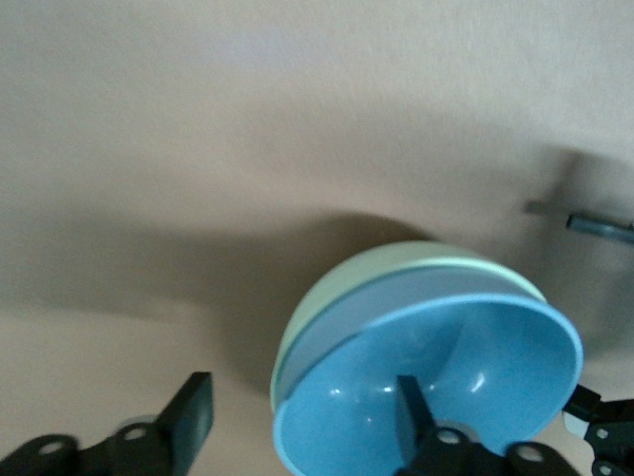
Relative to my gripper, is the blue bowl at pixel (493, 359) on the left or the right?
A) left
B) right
B
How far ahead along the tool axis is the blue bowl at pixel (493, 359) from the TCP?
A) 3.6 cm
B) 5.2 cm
B
